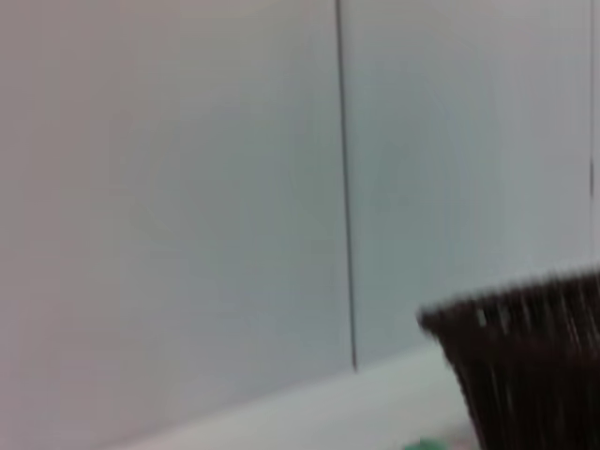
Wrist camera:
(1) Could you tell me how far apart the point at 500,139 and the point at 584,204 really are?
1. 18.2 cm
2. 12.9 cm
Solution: 1
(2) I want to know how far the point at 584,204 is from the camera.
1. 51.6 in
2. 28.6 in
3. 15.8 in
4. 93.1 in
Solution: 2
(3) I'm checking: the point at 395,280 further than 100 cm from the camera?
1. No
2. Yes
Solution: 1
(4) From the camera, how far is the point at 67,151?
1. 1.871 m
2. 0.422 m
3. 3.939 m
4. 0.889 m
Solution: 2
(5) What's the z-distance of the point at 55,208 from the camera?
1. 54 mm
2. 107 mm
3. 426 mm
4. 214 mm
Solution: 3
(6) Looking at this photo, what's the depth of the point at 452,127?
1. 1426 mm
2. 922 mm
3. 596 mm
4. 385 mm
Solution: 3
